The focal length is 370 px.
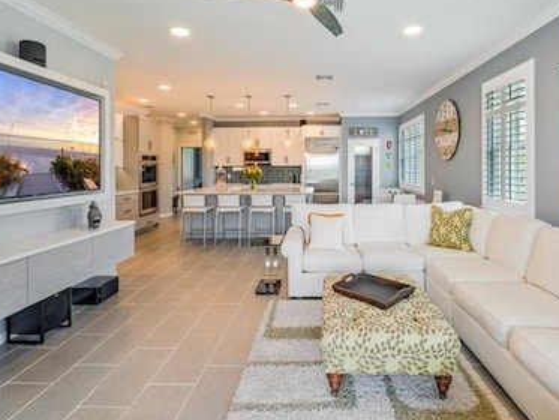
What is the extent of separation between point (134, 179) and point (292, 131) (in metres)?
3.96

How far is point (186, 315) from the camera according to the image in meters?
3.64

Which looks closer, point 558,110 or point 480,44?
point 558,110

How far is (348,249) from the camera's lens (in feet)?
13.3

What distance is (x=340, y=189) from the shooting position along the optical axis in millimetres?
9442

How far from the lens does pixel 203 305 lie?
389 centimetres

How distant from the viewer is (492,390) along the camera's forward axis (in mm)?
2256

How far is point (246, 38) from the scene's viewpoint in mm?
3616

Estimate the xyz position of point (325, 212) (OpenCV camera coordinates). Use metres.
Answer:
(0.59, 0.00, 4.44)

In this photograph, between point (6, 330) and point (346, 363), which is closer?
point (346, 363)

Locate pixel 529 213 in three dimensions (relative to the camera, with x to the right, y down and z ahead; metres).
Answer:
(2.42, 0.03, 3.35)

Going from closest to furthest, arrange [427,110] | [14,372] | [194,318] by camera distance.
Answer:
[14,372] < [194,318] < [427,110]

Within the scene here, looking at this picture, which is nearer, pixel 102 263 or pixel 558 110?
pixel 558 110

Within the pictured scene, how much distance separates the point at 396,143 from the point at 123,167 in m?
6.42

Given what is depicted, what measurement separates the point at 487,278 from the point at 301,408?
172 cm

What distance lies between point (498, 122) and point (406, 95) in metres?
2.98

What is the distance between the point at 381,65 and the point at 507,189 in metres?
2.20

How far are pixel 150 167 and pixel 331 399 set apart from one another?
7.52 m

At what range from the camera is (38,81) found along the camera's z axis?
9.93ft

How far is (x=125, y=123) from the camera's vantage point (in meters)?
8.13

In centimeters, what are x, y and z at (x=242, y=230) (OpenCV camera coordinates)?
(-67, 34, 727)

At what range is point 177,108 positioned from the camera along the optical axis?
8.34m

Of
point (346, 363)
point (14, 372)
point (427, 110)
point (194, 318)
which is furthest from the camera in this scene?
point (427, 110)
